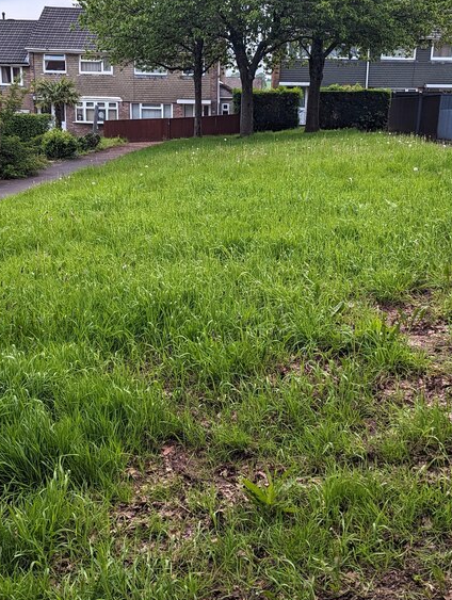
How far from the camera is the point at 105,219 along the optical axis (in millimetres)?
7431

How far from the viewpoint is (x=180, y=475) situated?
2.99 meters

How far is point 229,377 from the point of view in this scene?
3645mm

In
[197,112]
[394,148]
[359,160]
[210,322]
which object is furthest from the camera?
[197,112]

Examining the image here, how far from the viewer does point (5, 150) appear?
18248mm

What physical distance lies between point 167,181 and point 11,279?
5.59m

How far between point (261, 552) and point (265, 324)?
1.76m

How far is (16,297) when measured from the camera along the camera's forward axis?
4.73 m

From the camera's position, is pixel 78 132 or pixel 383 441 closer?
pixel 383 441

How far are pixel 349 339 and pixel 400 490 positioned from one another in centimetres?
125

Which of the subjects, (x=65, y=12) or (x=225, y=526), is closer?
(x=225, y=526)

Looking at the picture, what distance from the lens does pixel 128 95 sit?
4911 cm

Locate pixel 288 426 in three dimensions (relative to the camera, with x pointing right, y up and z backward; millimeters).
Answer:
(289, -588, -3212)

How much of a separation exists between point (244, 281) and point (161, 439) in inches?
74.6

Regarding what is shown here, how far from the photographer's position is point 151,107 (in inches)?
1958

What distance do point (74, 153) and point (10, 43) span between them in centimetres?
2790

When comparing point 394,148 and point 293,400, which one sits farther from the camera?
point 394,148

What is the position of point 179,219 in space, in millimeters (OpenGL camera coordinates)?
(-482, 843, -7156)

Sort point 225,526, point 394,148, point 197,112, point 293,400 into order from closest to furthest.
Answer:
point 225,526, point 293,400, point 394,148, point 197,112

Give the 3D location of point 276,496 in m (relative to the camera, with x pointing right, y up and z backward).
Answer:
(0.20, -0.78, -2.76)

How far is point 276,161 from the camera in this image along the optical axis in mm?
11768

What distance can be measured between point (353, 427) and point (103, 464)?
1133mm

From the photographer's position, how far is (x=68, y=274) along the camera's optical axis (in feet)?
17.3
